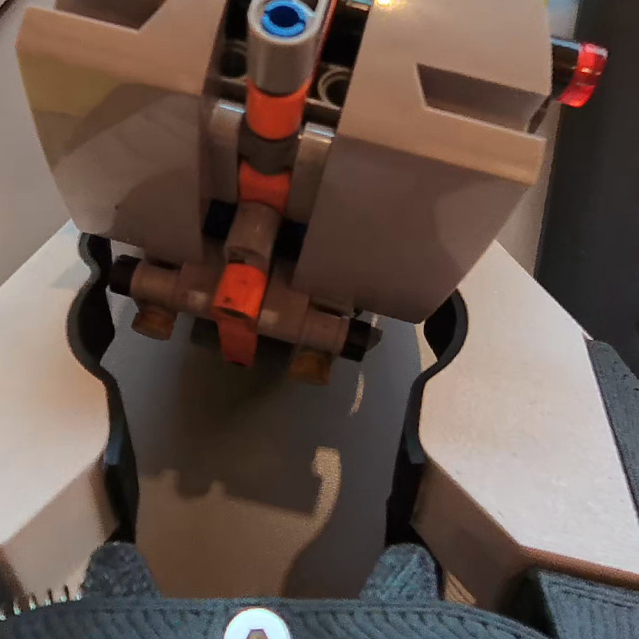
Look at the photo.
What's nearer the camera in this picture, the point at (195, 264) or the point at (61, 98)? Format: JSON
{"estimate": "point at (61, 98)"}
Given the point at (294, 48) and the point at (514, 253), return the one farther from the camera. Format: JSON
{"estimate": "point at (514, 253)"}
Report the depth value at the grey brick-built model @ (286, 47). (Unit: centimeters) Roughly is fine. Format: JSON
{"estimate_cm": 6}
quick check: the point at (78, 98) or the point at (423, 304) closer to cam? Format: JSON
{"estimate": "point at (78, 98)"}
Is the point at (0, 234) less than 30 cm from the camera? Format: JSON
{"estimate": true}
